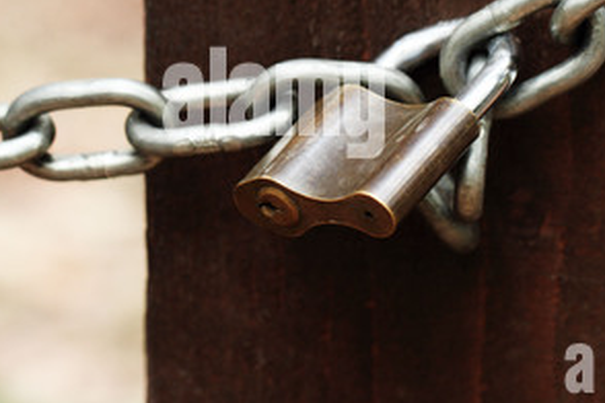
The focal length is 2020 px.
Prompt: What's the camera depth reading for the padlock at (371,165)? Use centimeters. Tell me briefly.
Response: The depth is 40.4cm.

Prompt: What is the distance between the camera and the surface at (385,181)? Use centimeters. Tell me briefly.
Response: Looks like 39.7cm.

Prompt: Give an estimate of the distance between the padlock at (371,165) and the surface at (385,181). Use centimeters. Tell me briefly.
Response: Best guess: 0.8cm.

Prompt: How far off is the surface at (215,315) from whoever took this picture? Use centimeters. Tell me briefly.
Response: I'd say 45.8cm.

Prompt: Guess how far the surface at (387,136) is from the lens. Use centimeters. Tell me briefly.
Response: Looks like 40.8cm.

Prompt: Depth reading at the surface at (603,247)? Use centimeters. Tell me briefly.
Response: About 43.7cm.

